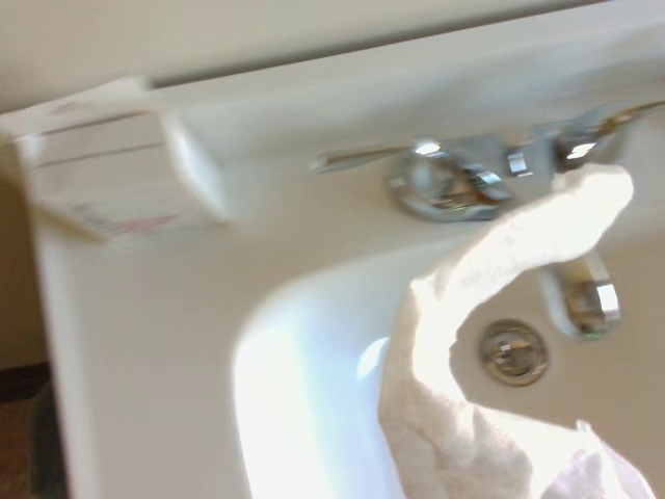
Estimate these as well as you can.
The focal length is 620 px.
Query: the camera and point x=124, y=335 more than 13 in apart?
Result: Yes.
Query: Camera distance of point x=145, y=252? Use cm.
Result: Approx. 51.5 cm.
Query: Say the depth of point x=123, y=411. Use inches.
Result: Approx. 18.8 in.
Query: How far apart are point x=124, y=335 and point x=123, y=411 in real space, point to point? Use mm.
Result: Approx. 58 mm.
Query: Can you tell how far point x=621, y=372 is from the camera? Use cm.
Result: Approx. 51.2 cm.
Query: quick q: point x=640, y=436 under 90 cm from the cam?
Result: Yes.
